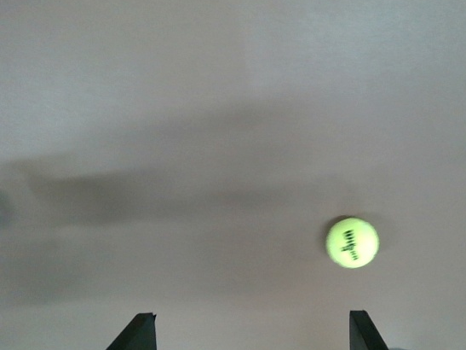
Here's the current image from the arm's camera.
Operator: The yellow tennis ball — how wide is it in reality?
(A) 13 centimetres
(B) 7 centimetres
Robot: (B)
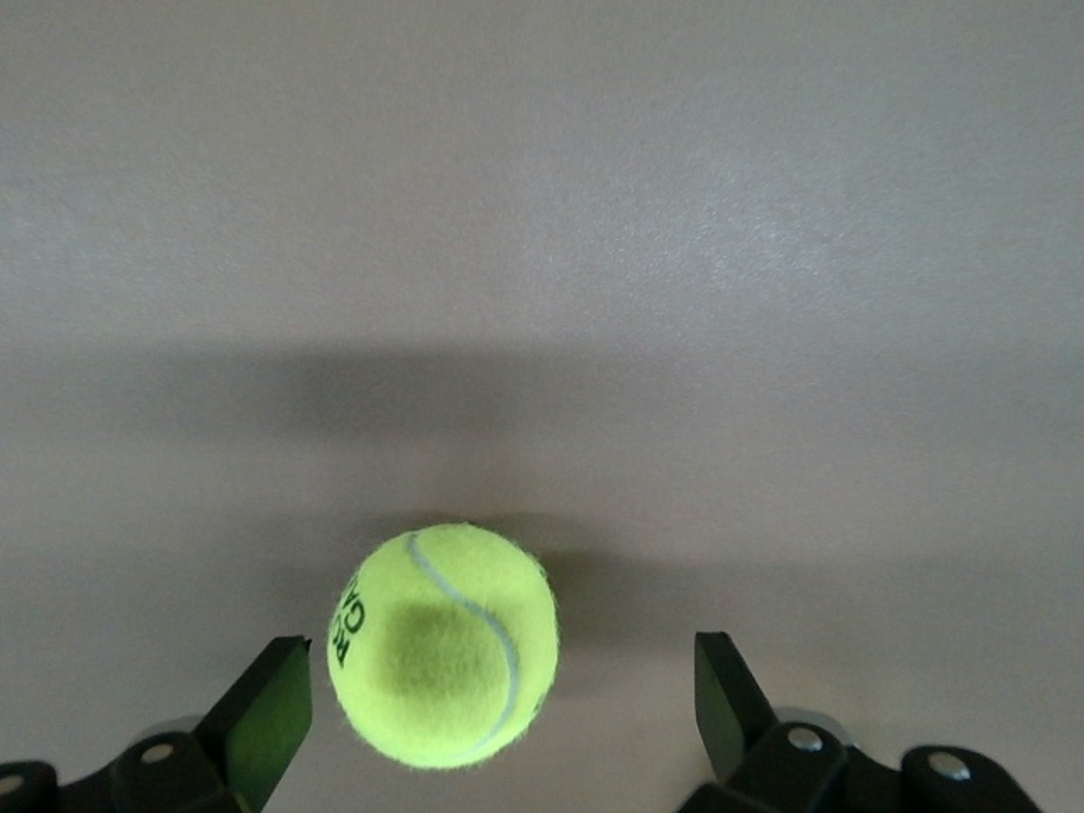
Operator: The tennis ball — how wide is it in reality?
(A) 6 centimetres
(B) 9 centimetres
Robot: (A)
